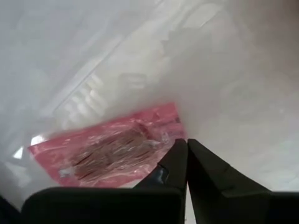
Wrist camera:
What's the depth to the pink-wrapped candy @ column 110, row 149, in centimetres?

14.7 centimetres

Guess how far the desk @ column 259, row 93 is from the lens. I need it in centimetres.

12.4 centimetres

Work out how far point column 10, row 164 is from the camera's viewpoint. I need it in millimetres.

172 millimetres

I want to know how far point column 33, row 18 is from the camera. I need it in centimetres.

13.3 centimetres

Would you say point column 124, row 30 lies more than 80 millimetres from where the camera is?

Yes

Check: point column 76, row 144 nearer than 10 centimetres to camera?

No

